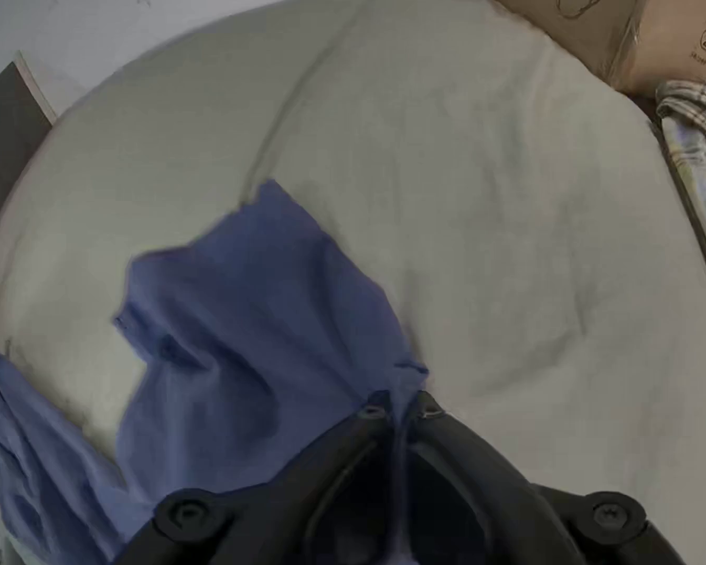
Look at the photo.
In this photo, of the spot at pixel (538, 45) and the spot at pixel (202, 407), the one closer to the camera is the spot at pixel (202, 407).
Comparing the spot at pixel (483, 135) and the spot at pixel (358, 60), the smaller distance from the camera belongs to the spot at pixel (483, 135).
For the spot at pixel (579, 229) versus the spot at pixel (630, 438), closer to the camera is the spot at pixel (630, 438).
As the crow flies, the spot at pixel (483, 135) to the spot at pixel (257, 294) is 0.193 metres.
The depth of the spot at pixel (257, 294) is 0.165 metres.
The spot at pixel (538, 45) lies at a distance from the spot at pixel (579, 229) of about 0.345 metres.
Between the spot at pixel (630, 438) and the spot at pixel (202, 407), the distance is 0.233 metres.
